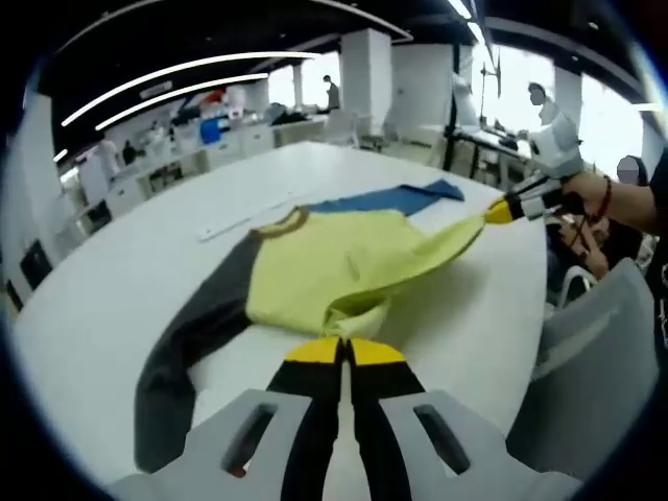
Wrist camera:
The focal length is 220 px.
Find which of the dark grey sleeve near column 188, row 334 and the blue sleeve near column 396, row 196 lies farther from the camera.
My answer is the blue sleeve.
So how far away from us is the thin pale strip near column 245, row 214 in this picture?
About 47.2 cm.
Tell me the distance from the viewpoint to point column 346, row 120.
The camera is 235.7 cm from point column 346, row 120.
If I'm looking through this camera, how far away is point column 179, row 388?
15.5 cm from the camera.
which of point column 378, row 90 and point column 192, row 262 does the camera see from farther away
That would be point column 378, row 90.
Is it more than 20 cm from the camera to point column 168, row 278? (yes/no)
Yes
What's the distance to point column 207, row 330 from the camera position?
The camera is 22.5 cm from point column 207, row 330.
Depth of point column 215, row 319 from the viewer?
I'd say 24.0 cm.
